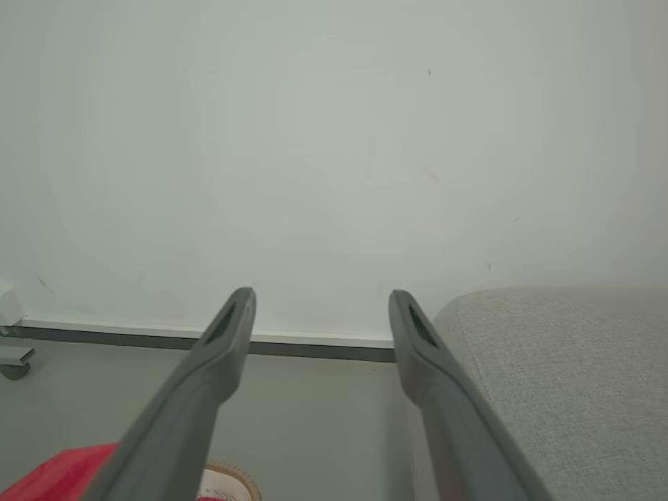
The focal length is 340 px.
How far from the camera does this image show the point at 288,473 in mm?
551

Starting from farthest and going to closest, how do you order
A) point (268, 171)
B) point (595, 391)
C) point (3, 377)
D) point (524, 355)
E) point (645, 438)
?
point (3, 377) > point (268, 171) > point (524, 355) > point (595, 391) > point (645, 438)

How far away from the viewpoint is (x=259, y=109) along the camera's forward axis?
0.596m

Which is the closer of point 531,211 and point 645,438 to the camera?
point 645,438

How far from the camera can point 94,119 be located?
2.055 feet

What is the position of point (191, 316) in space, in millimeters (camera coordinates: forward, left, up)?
(795, 345, -160)

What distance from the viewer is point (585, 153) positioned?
571 mm

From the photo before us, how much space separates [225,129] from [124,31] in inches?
8.59

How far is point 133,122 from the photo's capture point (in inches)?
24.53

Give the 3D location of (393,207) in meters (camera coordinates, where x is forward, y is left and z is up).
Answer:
(0.642, -0.109, 0.080)

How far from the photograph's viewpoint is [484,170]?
60.0 centimetres

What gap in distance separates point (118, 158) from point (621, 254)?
3.204 feet

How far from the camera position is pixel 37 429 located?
621 millimetres

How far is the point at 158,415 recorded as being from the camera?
0.063 metres

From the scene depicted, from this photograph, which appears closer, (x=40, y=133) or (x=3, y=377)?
(x=40, y=133)

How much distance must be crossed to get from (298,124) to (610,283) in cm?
67.0

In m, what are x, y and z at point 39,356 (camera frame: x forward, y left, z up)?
(0.811, 0.762, -0.272)

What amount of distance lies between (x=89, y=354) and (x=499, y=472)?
103.7cm

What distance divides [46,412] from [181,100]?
0.701m

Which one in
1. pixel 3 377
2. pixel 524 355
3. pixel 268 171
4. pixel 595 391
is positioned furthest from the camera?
pixel 3 377

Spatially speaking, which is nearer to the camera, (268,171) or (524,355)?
(524,355)

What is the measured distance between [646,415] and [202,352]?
0.323 metres

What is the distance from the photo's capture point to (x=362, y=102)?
57.6 cm
